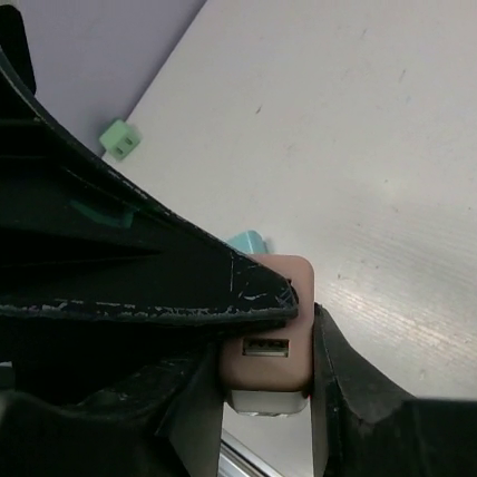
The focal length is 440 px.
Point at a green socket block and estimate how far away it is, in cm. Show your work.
Location: (118, 139)
Edges: (108, 151), (132, 127)
Span in pixels = √((132 − 108)² + (151 − 127)²) = 34 px
Physical span ≈ 4.6 cm
Distance = focal length × physical span ÷ span in pixels = 440 × 4.6 ÷ 34 = 59.5 cm
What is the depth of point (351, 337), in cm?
35.8
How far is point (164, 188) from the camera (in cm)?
53.1
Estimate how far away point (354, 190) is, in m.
0.412
